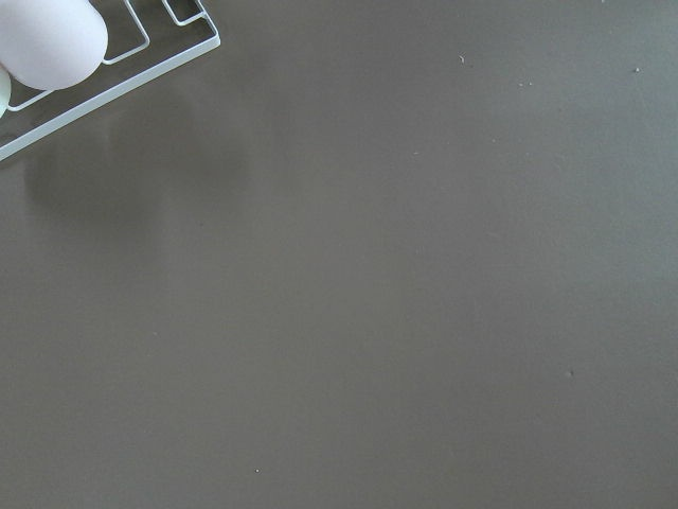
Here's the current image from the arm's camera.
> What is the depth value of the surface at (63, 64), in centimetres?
approximately 32.9 centimetres
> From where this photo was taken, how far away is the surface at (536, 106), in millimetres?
approximately 464 millimetres
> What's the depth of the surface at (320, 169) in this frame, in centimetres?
approximately 43.7 centimetres
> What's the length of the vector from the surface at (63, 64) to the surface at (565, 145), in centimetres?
approximately 41.7 centimetres
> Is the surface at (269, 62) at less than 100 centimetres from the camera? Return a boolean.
true
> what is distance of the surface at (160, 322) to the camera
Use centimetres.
approximately 40.5 centimetres
